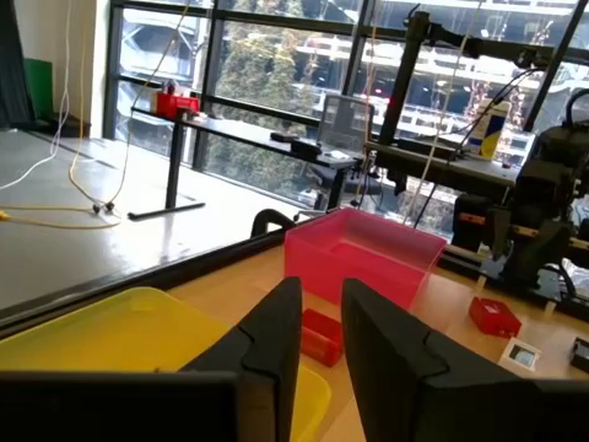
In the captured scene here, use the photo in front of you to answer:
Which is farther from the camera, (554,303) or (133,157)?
(133,157)

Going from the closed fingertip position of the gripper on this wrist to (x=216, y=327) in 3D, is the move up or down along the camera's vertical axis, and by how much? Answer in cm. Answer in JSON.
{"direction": "down", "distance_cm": 6.5}

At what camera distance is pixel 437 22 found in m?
1.162

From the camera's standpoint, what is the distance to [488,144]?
131.9cm

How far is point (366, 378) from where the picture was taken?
82mm

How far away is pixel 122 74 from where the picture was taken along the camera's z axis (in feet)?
14.414

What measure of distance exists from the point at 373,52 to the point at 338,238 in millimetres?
3018

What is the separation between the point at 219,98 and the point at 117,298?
3928mm

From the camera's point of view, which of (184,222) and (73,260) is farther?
(184,222)

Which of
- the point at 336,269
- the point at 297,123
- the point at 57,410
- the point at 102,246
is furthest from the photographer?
the point at 297,123

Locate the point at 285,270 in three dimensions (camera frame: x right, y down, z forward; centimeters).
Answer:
(-1.3, 6.8, 54.4)

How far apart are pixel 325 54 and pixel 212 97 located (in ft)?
4.040

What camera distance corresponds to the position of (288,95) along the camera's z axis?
3.659 m

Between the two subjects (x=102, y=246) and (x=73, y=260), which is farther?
(x=102, y=246)

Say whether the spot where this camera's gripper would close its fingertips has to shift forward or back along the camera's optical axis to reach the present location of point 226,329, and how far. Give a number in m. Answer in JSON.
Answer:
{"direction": "forward", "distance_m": 0.201}

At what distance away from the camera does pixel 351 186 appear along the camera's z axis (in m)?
2.518

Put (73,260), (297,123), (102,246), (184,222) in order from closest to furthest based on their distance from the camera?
(73,260), (102,246), (184,222), (297,123)

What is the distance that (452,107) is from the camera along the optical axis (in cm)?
302.3

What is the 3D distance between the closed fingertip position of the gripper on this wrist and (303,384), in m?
0.196

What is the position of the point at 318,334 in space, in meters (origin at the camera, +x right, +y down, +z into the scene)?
(0.024, 0.117, 0.409)

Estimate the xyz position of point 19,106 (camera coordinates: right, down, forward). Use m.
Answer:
(-2.908, -1.210, 4.072)

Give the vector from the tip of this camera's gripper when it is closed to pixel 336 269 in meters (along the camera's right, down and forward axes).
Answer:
(0.046, 0.041, 0.395)

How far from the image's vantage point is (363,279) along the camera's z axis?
490 millimetres

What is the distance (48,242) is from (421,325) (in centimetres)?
259.6

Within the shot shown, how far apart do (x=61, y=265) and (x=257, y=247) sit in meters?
1.851

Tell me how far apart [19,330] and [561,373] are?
57.6cm

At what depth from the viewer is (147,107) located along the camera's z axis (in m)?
2.809
